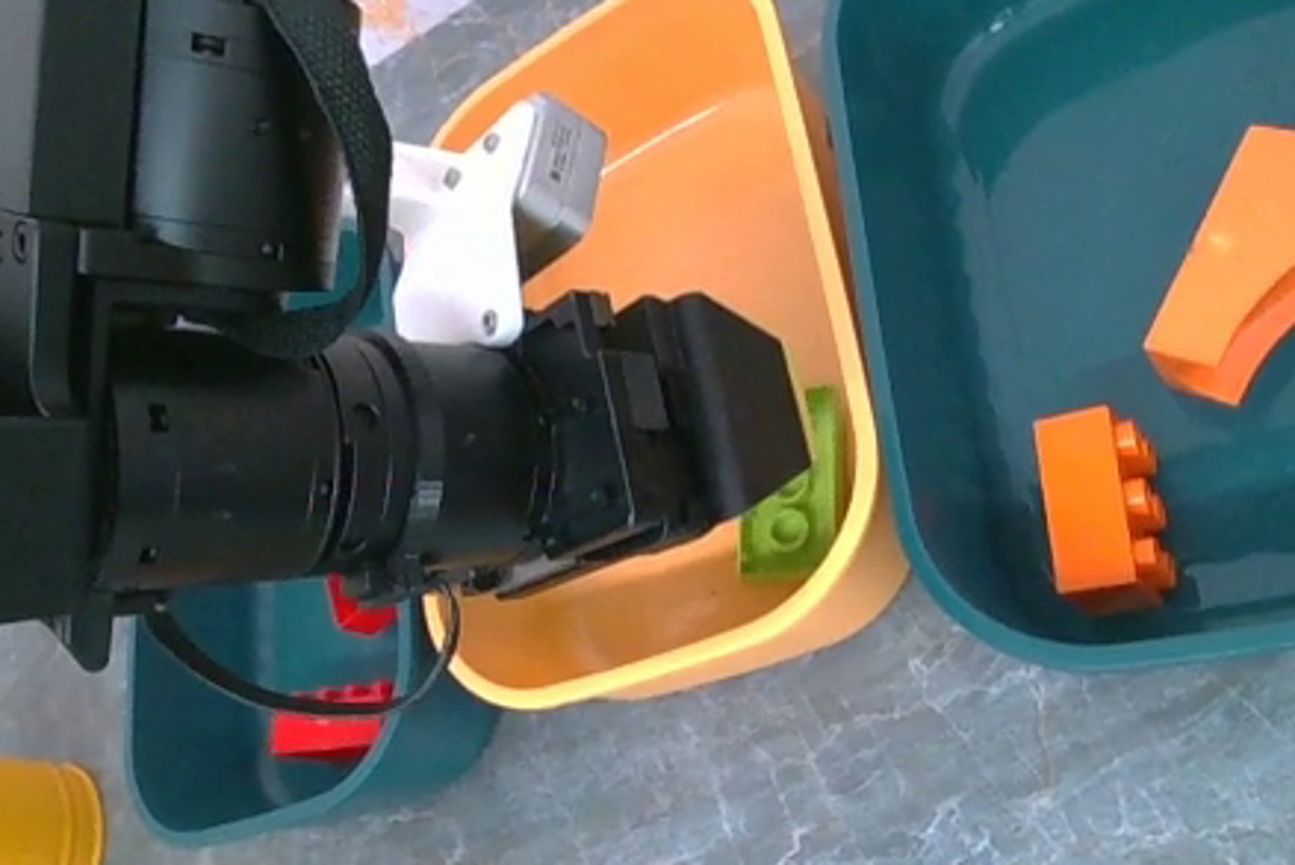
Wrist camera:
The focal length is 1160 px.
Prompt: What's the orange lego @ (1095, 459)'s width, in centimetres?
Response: Around 2.8 cm, I'd say.

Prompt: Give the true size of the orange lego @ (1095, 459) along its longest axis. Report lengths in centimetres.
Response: Roughly 5.2 cm.

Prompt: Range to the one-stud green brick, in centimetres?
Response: Somewhere near 36.8 cm.

